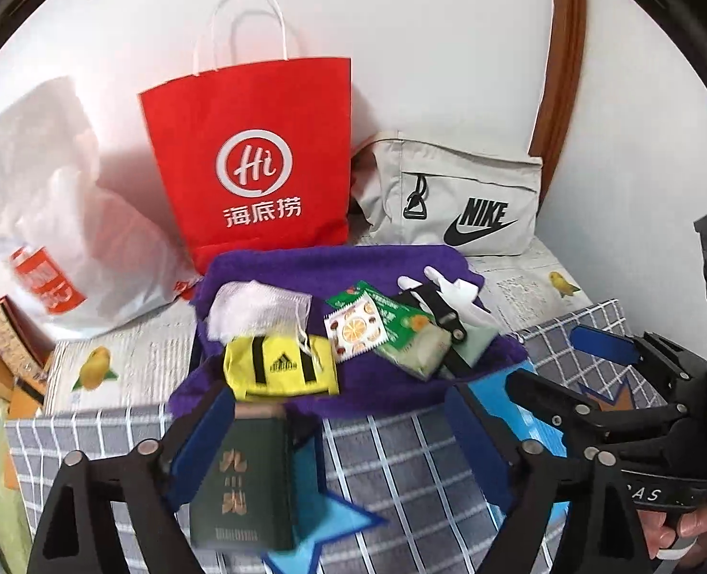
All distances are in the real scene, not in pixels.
* **pixel (97, 253)–pixel (119, 378) distance:** 15 centimetres
* **camera depth of pixel (511, 346):** 29 centimetres
* **pixel (268, 386) camera distance:** 25 centimetres
* **Euclidean distance pixel (511, 346) to pixel (268, 386):** 25 centimetres
